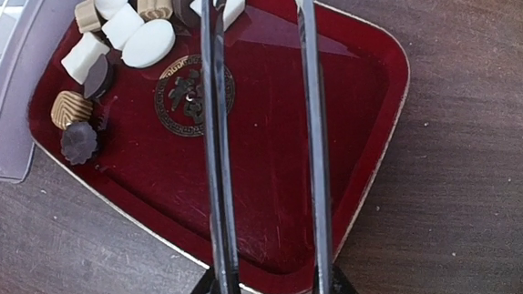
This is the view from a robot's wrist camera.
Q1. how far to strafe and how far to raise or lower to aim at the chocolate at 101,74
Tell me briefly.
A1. Jog 11.8 centimeters to the left and 3.4 centimeters up.

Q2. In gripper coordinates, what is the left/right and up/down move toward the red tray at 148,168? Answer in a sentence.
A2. It's 7.9 centimeters to the left and 2.1 centimeters down in the gripper's frame.

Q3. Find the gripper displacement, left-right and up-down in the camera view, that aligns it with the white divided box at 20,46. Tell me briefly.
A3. 18.3 centimeters to the left and 6.2 centimeters up.

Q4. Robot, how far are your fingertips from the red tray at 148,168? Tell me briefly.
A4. The fingertips are 12.4 centimeters from the red tray at 148,168.

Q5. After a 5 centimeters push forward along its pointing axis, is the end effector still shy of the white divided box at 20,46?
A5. yep

